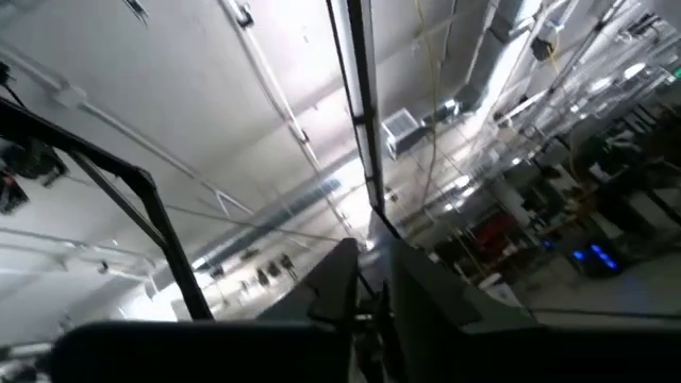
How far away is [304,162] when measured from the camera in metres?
3.648

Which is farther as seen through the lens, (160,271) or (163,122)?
(160,271)

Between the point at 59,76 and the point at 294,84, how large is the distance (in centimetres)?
141.6

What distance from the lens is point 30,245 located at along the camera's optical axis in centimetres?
239.4

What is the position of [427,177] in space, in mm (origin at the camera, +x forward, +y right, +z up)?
(5156, 1294, 244)

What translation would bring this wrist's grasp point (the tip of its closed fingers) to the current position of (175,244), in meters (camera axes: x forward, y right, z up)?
(0.713, -0.406, -0.103)

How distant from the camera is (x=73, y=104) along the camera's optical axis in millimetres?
1828

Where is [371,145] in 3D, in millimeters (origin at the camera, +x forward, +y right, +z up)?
(2891, 263, 403)

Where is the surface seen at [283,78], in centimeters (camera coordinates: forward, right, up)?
(250.9, -41.3, 83.9)

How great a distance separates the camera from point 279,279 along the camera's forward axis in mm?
4890

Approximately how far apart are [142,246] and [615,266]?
5.400 metres

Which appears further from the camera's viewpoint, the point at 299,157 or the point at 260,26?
the point at 299,157

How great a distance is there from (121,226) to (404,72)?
2.830 meters

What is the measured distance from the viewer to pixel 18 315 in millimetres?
2924

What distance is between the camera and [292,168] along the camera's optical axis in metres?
3.601

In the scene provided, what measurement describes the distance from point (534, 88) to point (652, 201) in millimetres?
2020

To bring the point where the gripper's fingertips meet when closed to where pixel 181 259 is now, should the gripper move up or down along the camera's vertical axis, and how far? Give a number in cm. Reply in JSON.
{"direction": "down", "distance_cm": 14.0}

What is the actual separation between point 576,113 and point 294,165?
427.6cm

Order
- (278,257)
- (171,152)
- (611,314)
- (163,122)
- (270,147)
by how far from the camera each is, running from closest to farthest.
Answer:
(163,122) < (171,152) < (270,147) < (611,314) < (278,257)

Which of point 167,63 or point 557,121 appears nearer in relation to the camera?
point 167,63

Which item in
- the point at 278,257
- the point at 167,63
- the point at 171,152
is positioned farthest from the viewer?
the point at 278,257

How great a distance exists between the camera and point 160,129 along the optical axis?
7.522 feet

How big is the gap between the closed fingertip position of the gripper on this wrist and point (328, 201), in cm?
431.8

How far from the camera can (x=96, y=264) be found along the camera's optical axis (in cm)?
297.0

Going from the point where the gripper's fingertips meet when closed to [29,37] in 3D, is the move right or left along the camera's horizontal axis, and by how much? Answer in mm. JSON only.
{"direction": "left", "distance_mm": 1379}

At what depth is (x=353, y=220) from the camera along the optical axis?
5.116 m

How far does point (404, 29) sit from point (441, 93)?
146.4 centimetres
